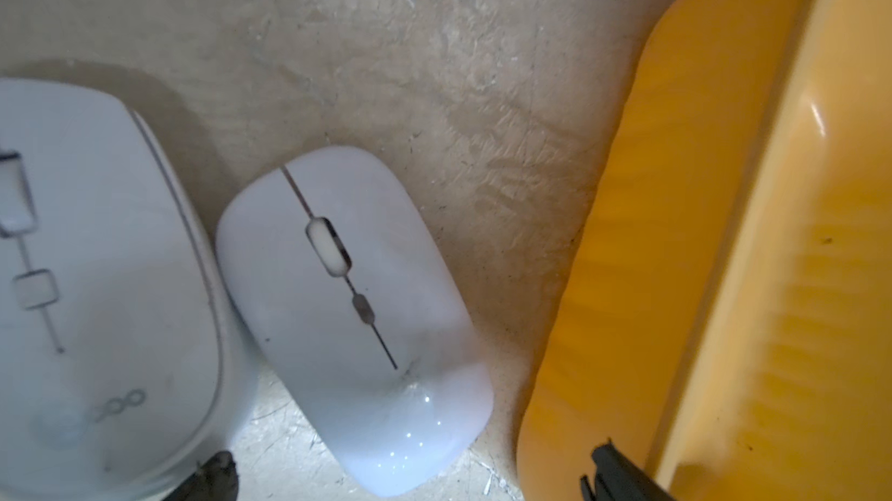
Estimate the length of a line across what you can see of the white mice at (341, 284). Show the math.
Physical span ≈ 9.4 cm
Opposite edges: (275, 170), (447, 464)
Span in pixels = √((447 - 275)² + (464 - 170)²) = 341 px
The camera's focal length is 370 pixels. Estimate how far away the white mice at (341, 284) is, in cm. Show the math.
Depth = focal length × physical span / span in pixels = 370 × 9.4 / 341 = 10.2 cm
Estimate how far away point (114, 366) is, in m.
0.08
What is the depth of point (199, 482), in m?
0.08
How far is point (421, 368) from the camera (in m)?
0.10
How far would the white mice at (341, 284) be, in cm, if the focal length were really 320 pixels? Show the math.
Depth = focal length × physical span / span in pixels = 320 × 9.4 / 341 = 8.8 cm
